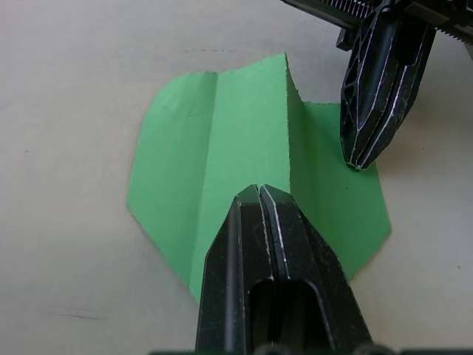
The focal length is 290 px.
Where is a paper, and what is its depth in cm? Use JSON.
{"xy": [229, 131], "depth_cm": 13.2}
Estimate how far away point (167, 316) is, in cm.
10.0
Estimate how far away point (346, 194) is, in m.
0.132
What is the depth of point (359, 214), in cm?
12.7
